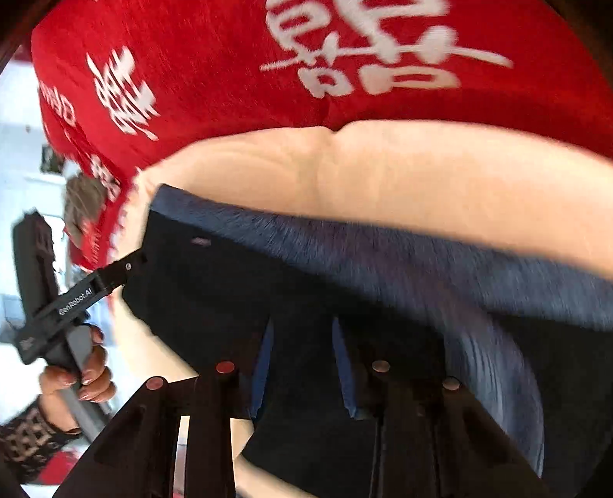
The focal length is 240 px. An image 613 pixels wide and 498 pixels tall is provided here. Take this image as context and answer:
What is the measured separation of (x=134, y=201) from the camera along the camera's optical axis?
1.603ft

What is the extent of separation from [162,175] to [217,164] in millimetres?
179

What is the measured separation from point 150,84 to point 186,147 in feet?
0.455

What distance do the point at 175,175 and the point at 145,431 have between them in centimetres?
37.9

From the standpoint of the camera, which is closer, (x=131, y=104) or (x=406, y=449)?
(x=406, y=449)

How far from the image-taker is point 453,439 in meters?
0.041

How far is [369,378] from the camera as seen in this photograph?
0.074 m

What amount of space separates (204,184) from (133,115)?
174mm

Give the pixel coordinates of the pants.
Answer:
(215, 284)

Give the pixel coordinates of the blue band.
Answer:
(346, 253)

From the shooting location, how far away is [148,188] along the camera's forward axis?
40.8cm

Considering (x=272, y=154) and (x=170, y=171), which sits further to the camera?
(x=170, y=171)

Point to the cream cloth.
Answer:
(385, 172)

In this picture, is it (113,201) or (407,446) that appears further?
(113,201)

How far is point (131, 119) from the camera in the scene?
0.256m

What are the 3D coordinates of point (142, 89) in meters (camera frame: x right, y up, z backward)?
(-0.199, 0.200, -0.191)

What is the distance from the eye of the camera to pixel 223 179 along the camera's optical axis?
0.885ft

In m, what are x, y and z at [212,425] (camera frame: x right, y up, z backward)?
(-0.026, -0.048, -0.048)

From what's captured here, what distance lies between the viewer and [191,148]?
12.16 inches

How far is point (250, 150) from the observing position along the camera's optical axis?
24.2 centimetres
